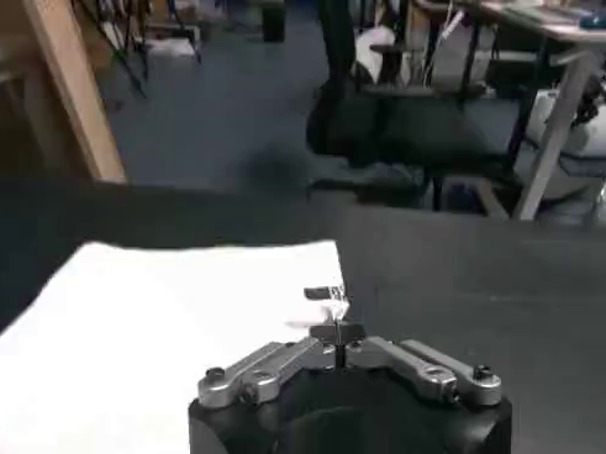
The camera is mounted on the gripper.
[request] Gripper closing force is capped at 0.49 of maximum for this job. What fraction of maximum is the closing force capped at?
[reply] 0.49 of maximum
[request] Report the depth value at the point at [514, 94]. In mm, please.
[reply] ~3300mm
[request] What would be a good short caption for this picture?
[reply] Robot gripper at a white cloth
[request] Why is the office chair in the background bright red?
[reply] It isn't red; the office chair in the background is black.
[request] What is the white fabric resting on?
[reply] A dark tabletop
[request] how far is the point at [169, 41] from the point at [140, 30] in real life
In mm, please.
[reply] ~390mm
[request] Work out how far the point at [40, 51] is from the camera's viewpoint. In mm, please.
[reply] ~928mm
